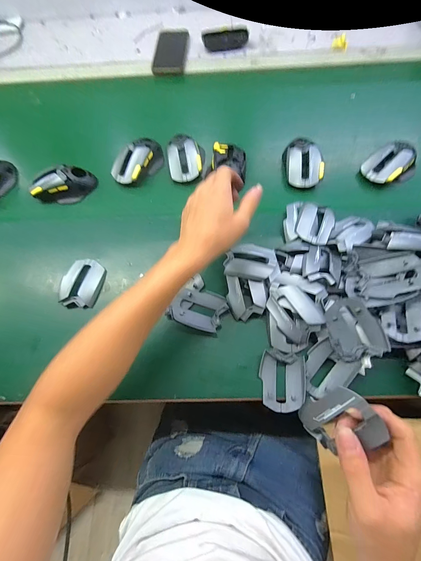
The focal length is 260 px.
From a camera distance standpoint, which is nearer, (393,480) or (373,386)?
(393,480)

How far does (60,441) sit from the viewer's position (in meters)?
0.243

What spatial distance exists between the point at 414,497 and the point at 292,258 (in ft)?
0.934

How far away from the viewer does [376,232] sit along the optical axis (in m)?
0.417

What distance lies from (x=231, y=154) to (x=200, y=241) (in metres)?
0.270

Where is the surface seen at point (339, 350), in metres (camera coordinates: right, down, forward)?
(0.173, 0.095, 0.354)

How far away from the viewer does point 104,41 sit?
2.214ft

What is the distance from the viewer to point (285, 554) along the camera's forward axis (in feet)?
1.103

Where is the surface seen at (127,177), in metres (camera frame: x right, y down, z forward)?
(-0.153, -0.192, 0.488)

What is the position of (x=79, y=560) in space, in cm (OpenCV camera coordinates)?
(-40.0, 85.9, 80.7)

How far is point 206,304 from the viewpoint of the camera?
16.30 inches

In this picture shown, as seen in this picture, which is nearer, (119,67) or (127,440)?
(119,67)

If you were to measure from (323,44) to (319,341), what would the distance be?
702 mm

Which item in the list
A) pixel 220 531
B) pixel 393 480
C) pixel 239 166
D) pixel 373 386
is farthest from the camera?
pixel 239 166

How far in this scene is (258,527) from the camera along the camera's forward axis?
1.127 feet

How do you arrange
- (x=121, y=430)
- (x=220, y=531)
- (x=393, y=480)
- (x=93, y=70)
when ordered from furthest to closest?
1. (x=121, y=430)
2. (x=93, y=70)
3. (x=220, y=531)
4. (x=393, y=480)

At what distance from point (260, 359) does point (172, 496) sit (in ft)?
0.790

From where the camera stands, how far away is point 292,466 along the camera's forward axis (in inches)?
17.46

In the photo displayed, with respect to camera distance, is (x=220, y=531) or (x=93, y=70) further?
(x=93, y=70)

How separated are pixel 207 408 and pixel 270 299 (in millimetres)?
277

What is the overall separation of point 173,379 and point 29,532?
8.27 inches

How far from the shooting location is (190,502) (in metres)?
0.372

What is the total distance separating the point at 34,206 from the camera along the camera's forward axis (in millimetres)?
518
